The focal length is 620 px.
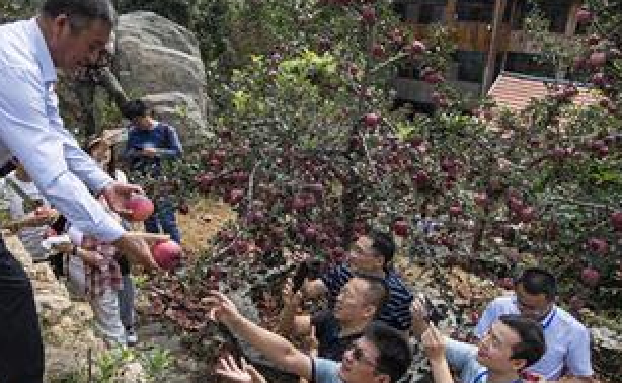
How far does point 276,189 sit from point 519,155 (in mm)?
1998

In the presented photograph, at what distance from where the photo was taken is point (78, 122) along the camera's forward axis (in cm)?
947

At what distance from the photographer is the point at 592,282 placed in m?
4.27

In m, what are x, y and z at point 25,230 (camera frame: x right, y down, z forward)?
(-2.02, 0.27, 4.11)

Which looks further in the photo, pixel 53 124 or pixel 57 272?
pixel 57 272

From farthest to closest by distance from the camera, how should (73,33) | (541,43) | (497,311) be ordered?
(541,43) > (497,311) > (73,33)

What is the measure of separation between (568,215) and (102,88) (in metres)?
7.55

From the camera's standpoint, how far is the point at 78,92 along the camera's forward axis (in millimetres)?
9363

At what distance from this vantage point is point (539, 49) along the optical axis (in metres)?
5.67

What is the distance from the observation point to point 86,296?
12.7 feet

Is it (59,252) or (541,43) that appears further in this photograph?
(541,43)

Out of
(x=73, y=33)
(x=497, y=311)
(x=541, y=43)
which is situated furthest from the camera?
(x=541, y=43)

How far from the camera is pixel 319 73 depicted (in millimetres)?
4720

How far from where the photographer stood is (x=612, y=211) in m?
4.41

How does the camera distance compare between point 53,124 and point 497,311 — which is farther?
point 497,311

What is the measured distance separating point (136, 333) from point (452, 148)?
2784 mm

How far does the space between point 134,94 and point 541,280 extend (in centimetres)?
805

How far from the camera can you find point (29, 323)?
2.19 m

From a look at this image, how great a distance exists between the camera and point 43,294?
3.55 meters

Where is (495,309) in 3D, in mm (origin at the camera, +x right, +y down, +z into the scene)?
(1004, 666, 3807)

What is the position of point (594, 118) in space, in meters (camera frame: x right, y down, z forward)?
(1.91, -0.51, 4.81)

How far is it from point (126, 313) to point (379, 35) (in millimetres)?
2675

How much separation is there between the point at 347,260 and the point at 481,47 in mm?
20483
